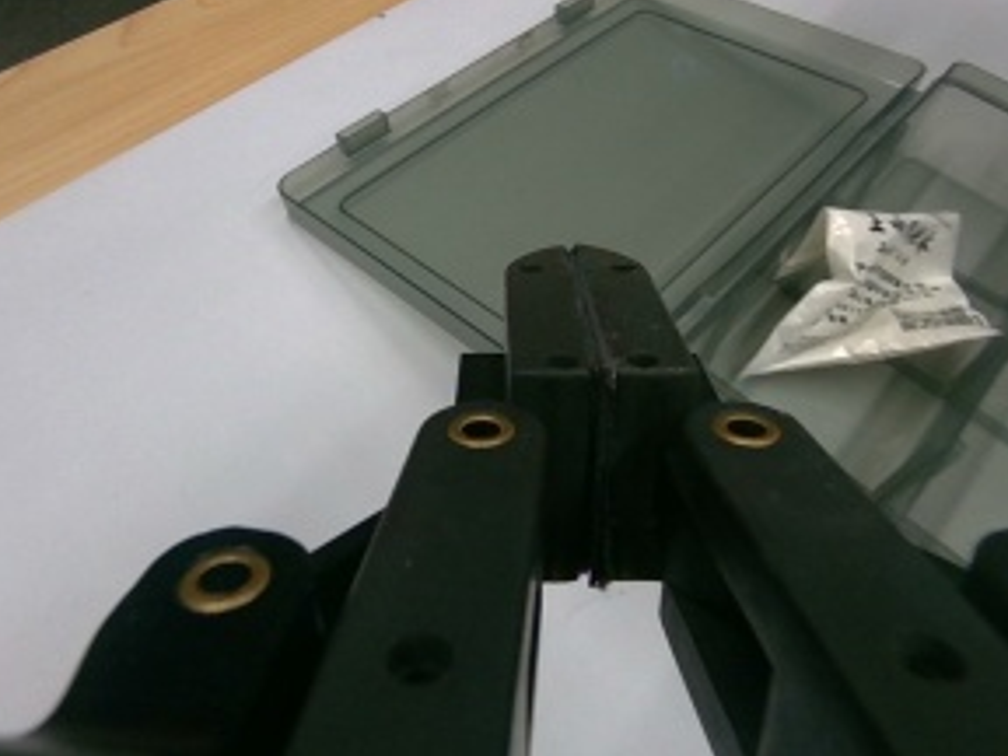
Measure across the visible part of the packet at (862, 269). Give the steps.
True size: about 4.3 cm
Edges: (856, 212), (872, 358)
Size in pixels = sqrt((872 - 856)^2 + (358 - 212)^2) = 147 px
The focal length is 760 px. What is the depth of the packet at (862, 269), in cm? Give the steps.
Distance from the camera = focal length * true size / size in pixels = 760 * 4.3 / 147 = 22.2 cm
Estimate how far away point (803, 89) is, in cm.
31.7
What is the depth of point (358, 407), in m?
0.221
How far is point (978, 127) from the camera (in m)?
0.273
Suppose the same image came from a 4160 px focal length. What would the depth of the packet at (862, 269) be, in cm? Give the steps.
Distance from the camera = focal length * true size / size in pixels = 4160 * 4.3 / 147 = 121.7 cm
